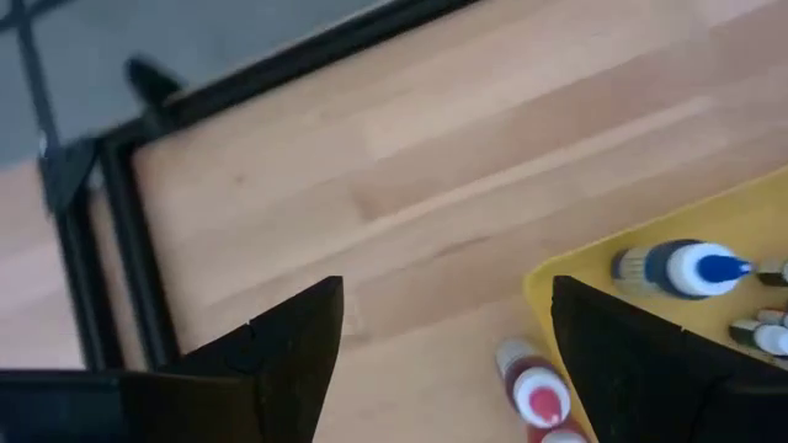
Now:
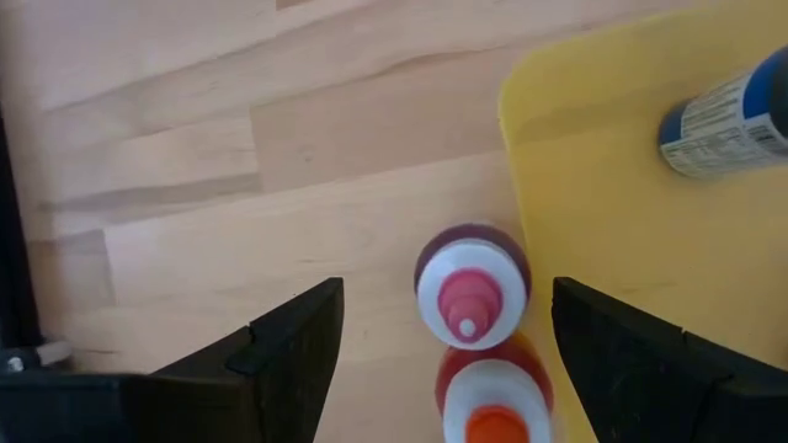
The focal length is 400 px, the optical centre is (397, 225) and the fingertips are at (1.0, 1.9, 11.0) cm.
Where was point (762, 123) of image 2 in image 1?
[652, 281]
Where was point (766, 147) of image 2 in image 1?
[658, 290]
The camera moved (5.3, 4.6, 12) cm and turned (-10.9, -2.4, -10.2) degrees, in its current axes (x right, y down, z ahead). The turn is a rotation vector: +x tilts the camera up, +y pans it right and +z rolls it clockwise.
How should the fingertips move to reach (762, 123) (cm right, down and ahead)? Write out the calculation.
Match in image 1: (652, 281)
Lens distortion: small
Without the rotation = (652, 281) rotated by (10.9, 2.4, 10.2) degrees = (663, 251)
Shift in y = 251 - 123 = 128 px
Pixels from centre = 251 - 225 = 26 px
Depth = (focal length · move down - pixels from centre · move ahead) / shift = (400 · 4.6 - 26 · 12) / 128 = (1840 - 312) / 128 = 1528 / 128 = 11.9 cm
Right of the camera ≈ 11.0 cm
Down from the camera ≈ -3.1 cm
From the fingertips = (right, down, depth) - fingertips = (11.0, -3.1, 11.9) - (1.0, 1.9, 11.0) = (10.0, -5.0, 0.9) cm
If I closed now, would that point be between the fingertips? no
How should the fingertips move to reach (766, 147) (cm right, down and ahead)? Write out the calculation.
Match in image 1: (658, 290)
Lens distortion: small
Without the rotation = (658, 290) rotated by (10.9, 2.4, 10.2) degrees = (667, 261)
Shift in y = 261 - 147 = 114 px
Pixels from centre = 261 - 225 = 36 px
Depth = (focal length · move down - pixels from centre · move ahead) / shift = (400 · 4.6 - 36 · 12) / 114 = (1840 - 432) / 114 = 1408 / 114 = 12.4 cm
Right of the camera ≈ 11.6 cm
Down from the camera ≈ -2.5 cm
From the fingertips = (right, down, depth) - fingertips = (11.6, -2.5, 12.4) - (1.0, 1.9, 11.0) = (10.6, -4.4, 1.4) cm
If I closed now, would that point be between the fingertips? no
